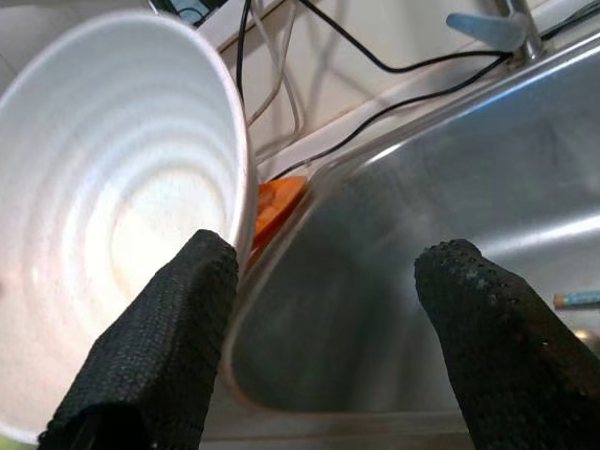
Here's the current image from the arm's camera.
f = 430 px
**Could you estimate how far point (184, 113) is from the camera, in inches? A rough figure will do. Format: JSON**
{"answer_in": 7}

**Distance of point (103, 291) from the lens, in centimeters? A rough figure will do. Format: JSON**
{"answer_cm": 21}

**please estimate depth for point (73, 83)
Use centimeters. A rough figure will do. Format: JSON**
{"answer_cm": 20}

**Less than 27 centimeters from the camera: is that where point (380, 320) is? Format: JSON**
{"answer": false}

